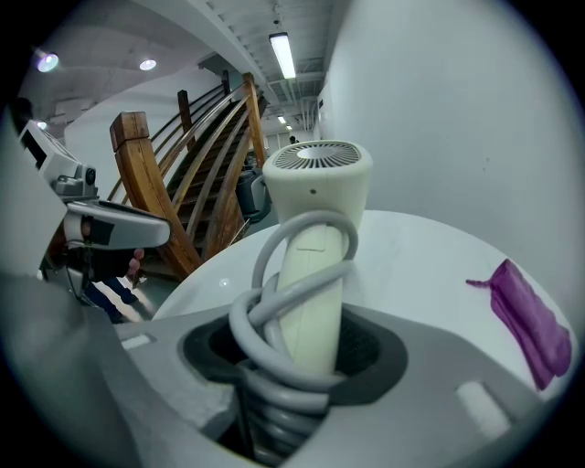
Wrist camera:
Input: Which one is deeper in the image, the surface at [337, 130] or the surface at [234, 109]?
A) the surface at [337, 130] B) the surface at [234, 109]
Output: A
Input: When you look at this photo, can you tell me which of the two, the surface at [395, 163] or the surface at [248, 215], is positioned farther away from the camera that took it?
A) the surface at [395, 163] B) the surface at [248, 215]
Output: B
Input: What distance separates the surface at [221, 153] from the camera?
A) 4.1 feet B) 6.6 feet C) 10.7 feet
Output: A
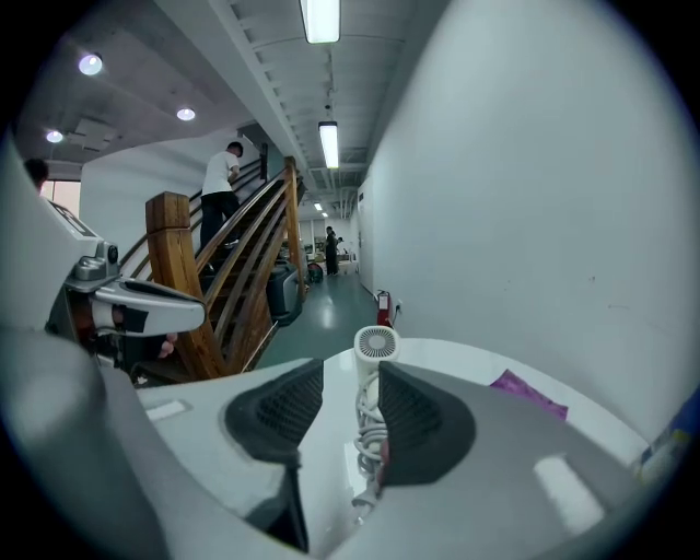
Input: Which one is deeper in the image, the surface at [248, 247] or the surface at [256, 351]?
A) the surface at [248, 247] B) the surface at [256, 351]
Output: A
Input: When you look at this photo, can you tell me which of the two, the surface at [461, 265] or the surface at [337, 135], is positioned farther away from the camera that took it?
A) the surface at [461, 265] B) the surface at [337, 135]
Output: B
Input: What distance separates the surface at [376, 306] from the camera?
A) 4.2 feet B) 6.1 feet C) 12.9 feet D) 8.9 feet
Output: D
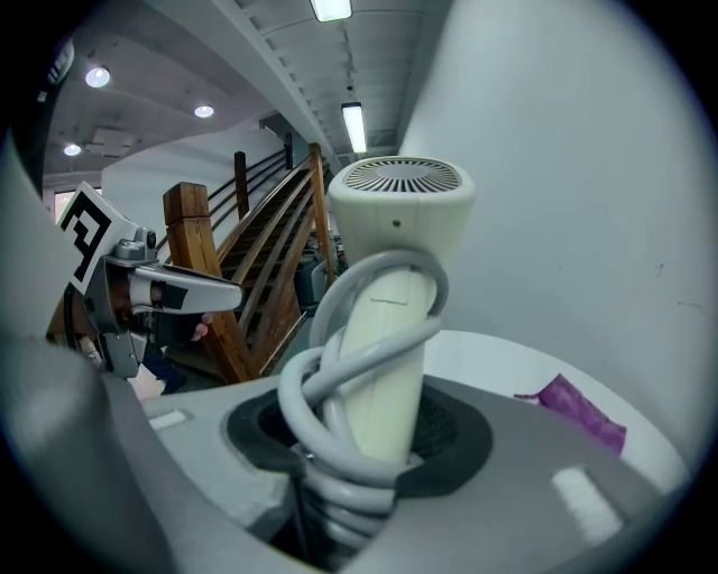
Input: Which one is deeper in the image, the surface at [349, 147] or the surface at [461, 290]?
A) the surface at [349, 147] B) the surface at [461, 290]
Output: A
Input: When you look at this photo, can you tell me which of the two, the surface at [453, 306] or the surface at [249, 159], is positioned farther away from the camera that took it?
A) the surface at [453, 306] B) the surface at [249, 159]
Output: B
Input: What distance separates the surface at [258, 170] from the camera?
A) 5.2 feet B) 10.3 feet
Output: B
